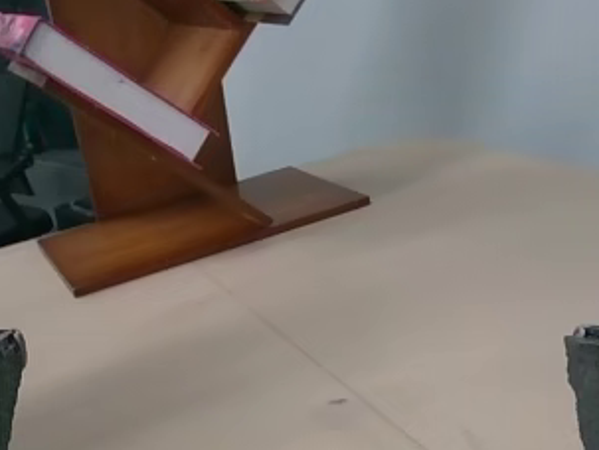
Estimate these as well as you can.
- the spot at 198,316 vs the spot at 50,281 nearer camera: spot at 198,316
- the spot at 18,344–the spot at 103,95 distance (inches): 19.5
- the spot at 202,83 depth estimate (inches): 26.7
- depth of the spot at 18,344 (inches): 3.9
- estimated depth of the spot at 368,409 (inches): 17.1
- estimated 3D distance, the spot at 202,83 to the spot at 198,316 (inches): 8.5
